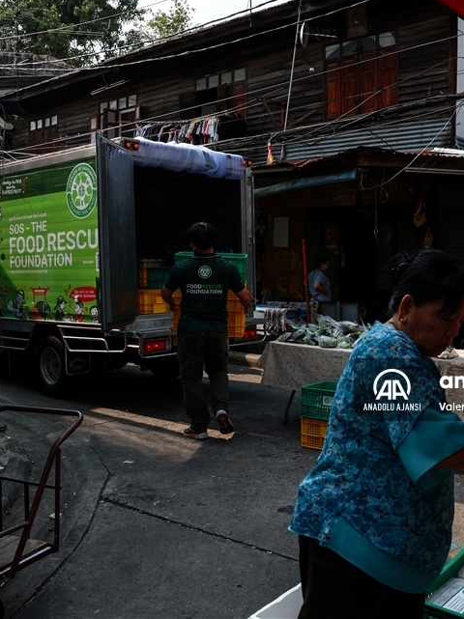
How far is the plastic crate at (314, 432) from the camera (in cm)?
603.1
